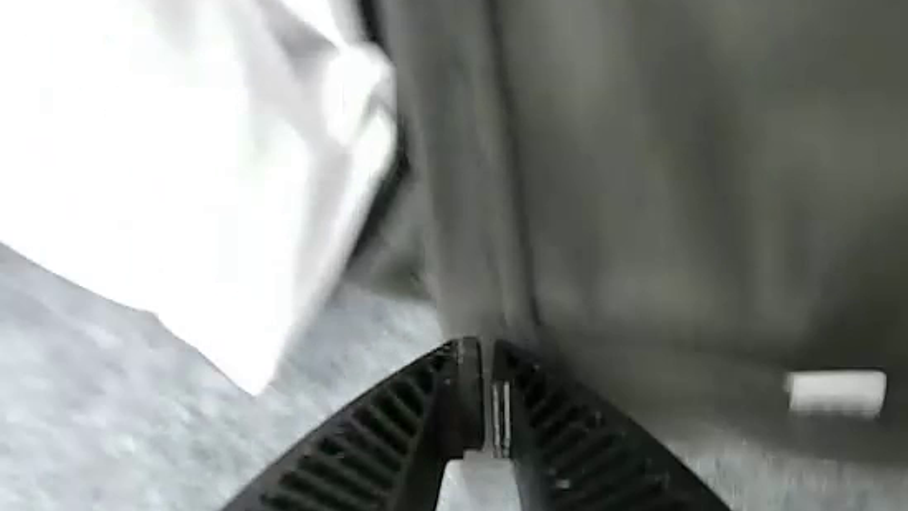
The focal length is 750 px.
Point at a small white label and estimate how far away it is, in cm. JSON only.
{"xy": [834, 391], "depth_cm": 13.9}
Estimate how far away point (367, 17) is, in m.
0.128
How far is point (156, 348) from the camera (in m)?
0.158
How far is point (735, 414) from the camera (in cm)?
14.1
